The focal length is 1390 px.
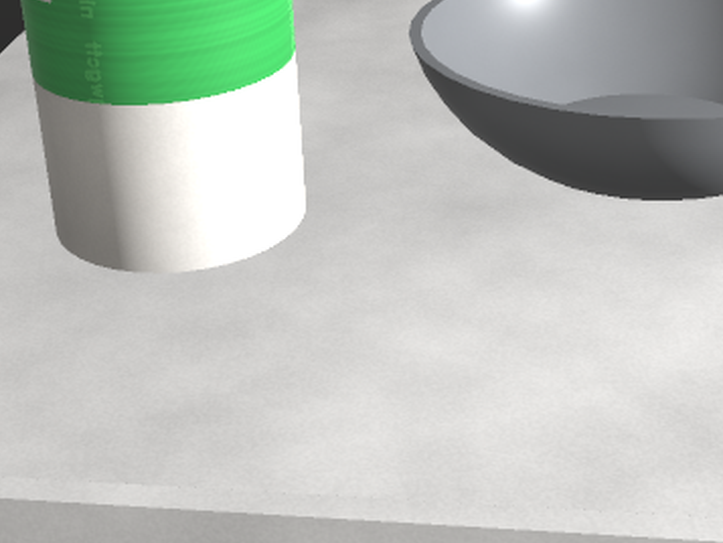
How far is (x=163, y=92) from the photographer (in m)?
0.286

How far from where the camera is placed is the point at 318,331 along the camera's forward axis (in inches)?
11.11

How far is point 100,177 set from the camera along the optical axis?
0.977 feet

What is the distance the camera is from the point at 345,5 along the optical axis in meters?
0.468

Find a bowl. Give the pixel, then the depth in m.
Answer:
(663, 65), 0.378 m
